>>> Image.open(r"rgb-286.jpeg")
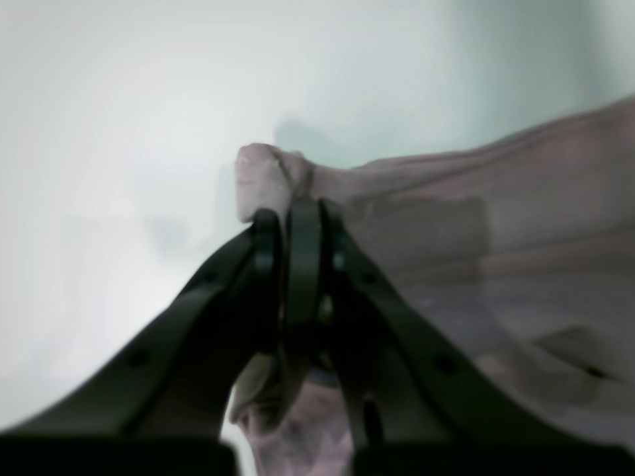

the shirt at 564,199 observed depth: 145 mm
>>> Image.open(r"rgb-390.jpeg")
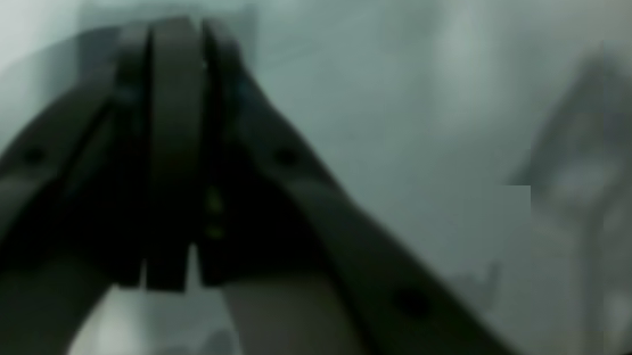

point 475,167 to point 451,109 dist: 21 mm
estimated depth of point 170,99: 93 mm
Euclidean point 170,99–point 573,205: 152 mm
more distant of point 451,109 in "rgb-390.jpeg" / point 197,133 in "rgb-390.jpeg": point 451,109 in "rgb-390.jpeg"
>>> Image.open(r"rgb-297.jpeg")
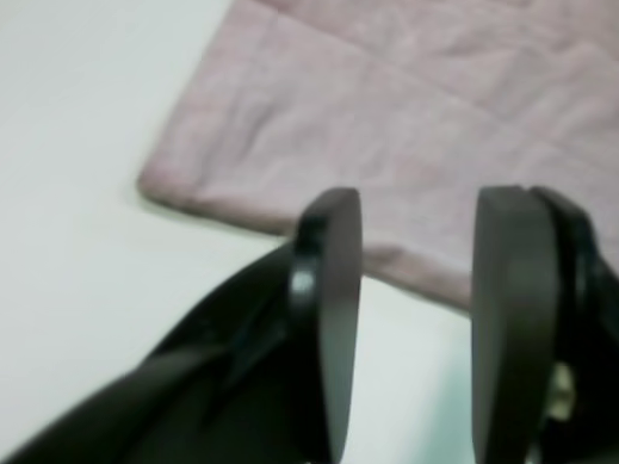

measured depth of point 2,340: 175 mm
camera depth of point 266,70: 217 mm
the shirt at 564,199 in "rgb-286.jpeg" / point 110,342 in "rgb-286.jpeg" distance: 190 mm
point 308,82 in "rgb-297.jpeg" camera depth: 219 mm
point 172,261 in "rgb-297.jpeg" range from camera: 190 mm
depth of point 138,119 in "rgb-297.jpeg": 206 mm
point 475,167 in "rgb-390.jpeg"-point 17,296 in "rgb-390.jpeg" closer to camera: point 17,296 in "rgb-390.jpeg"
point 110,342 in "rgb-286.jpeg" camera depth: 141 mm
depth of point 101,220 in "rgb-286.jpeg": 135 mm
